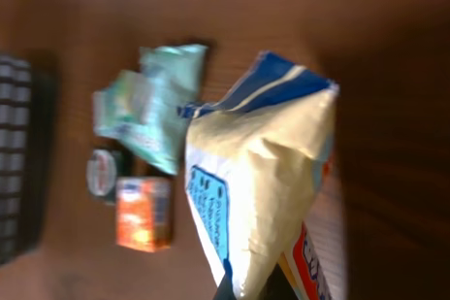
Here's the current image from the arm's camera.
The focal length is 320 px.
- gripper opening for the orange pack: 55 mm.
